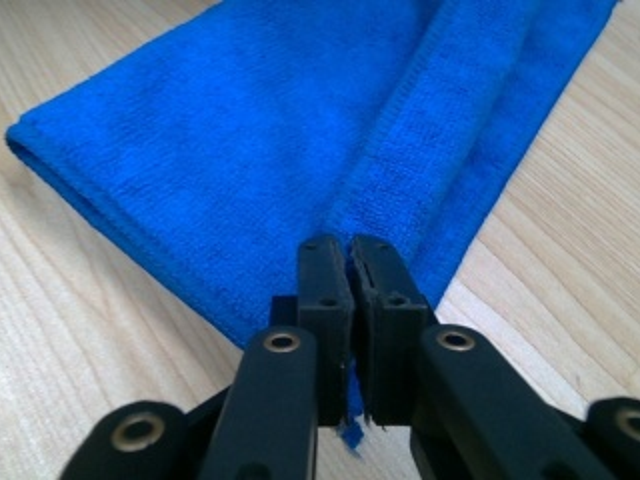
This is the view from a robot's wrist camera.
What's the z-distance of the surface at (487, 211) from the camera, in cm? -> 16.5 cm
What distance is the cloth at (285, 111) from the camera at, in cm? -> 16.9 cm
Which one's nearer, the surface at (61, 431) or the surface at (443, 297)? -> The surface at (61, 431)
Which is at less depth: the surface at (357, 249) or the surface at (493, 229)? -> The surface at (357, 249)
How far apart are the cloth at (285, 111) and the surface at (493, 229) in real space, point to point, in cm? -> 9.0 cm
Camera distance of the surface at (599, 227), in cm? -> 17.1 cm
